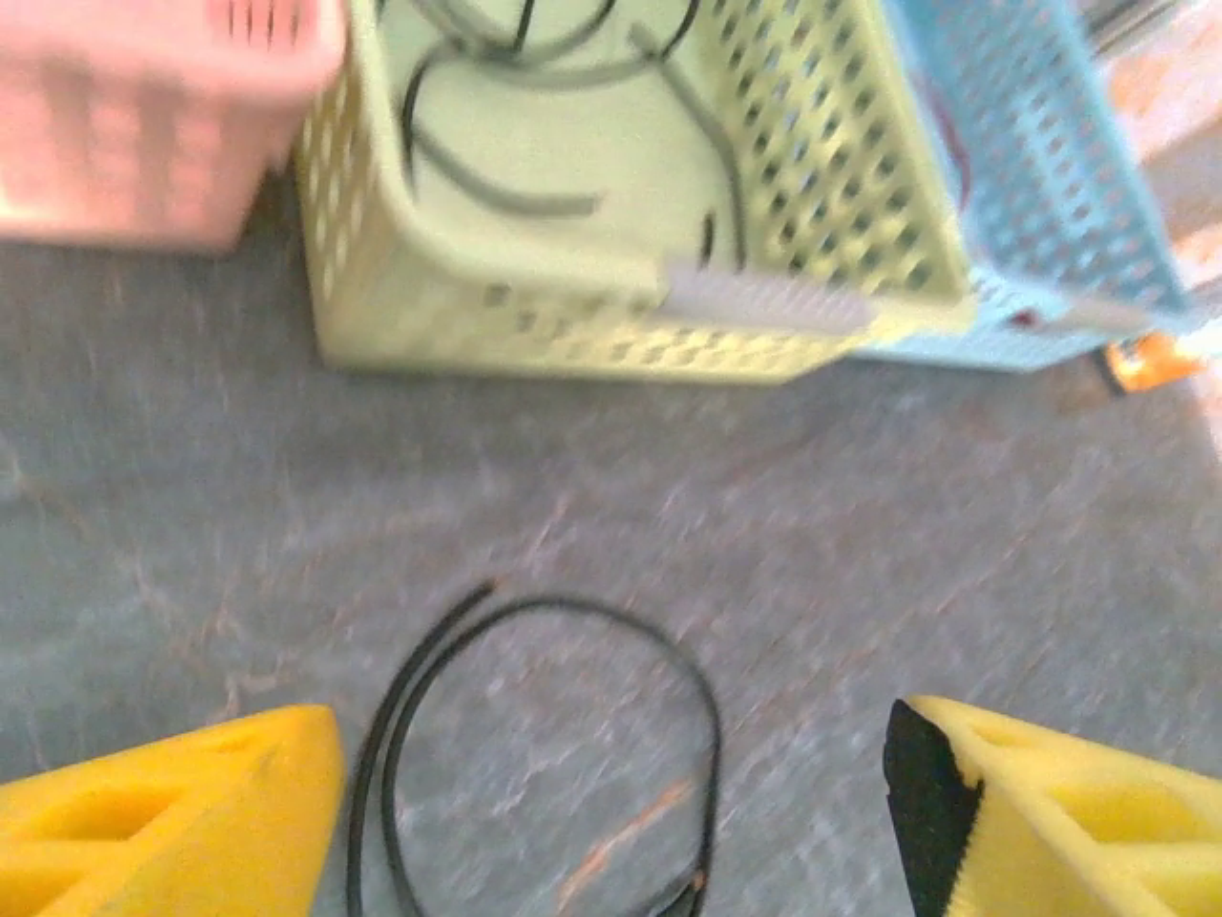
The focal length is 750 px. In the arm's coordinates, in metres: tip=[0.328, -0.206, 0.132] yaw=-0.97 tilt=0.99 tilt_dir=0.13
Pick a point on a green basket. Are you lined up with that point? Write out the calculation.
Green basket: at (537, 316)
Where the gripper would land, going straight down: (342, 753)
Gap right in the picture: about 0.020 m
Gap up in the picture: about 0.104 m
Picture right, in the arm's axes = (cos(yaw), sin(yaw)) = (cos(-0.97), sin(-0.97)) = (0.565, -0.825)
Picture up, in the arm's axes = (-sin(yaw), cos(yaw)) = (0.825, 0.565)
Move = gap right * picture right + gap up * picture up = 0.020 * (0.565, -0.825) + 0.104 * (0.825, 0.565) = (0.097, 0.042) m
Target = tip + move = (0.328, -0.206) + (0.097, 0.042) = (0.425, -0.164) m
Length of the move = sqrt(0.097^2 + 0.042^2) = 0.106 m
Lined up (within 0.02 m)? 0.106 >= 0.02, so no
